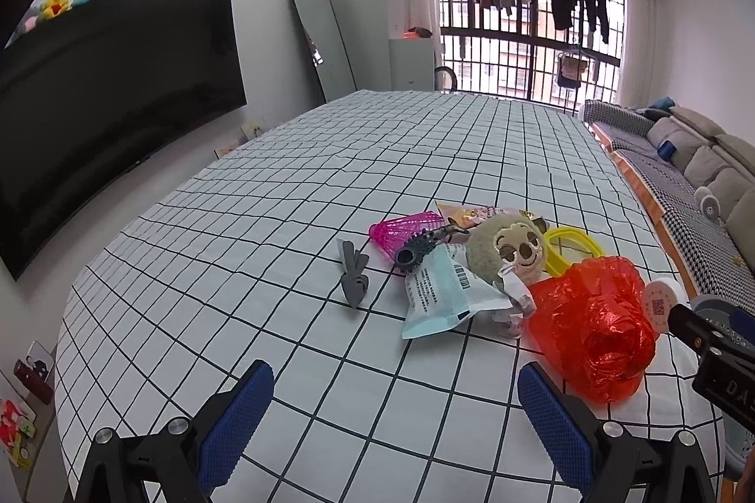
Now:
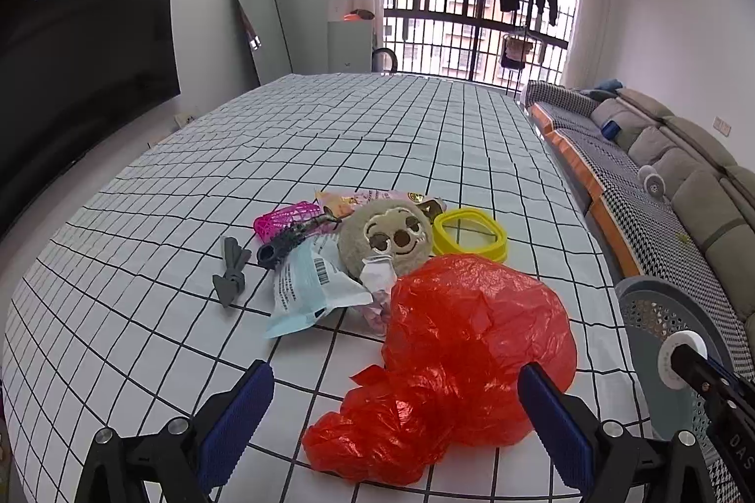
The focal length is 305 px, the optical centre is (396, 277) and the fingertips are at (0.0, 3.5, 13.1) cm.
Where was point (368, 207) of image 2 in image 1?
[493, 220]
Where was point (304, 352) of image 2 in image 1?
[435, 354]
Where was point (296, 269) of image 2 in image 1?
[435, 273]
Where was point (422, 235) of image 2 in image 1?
[540, 250]
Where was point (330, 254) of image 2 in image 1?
[462, 262]
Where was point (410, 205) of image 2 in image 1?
[527, 221]
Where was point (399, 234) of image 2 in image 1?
[523, 247]
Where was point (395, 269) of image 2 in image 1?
[521, 279]
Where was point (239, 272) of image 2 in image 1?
[362, 275]
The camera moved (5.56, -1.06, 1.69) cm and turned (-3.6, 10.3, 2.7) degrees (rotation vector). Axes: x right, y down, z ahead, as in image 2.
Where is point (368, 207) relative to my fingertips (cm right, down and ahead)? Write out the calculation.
In image 1: (493, 220)
Lens distortion: too large to triangulate
Depth by eye ≈ 22.8 cm
Right of the camera ≈ -2.2 cm
Down from the camera ≈ -5.4 cm
From the fingertips = (right, down, depth) − fingertips = (-2.2, -5.4, 22.8) − (0.0, 3.5, 13.1) = (-2.2, -8.9, 9.7) cm
Between the fingers? no
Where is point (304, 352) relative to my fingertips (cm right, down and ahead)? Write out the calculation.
In image 1: (435, 354)
Lens distortion: too large to triangulate
Depth by eye ≈ 19.6 cm
Right of the camera ≈ -6.3 cm
Down from the camera ≈ 5.1 cm
From the fingertips = (right, down, depth) − fingertips = (-6.3, 5.1, 19.6) − (0.0, 3.5, 13.1) = (-6.3, 1.6, 6.5) cm
Between the fingers? no
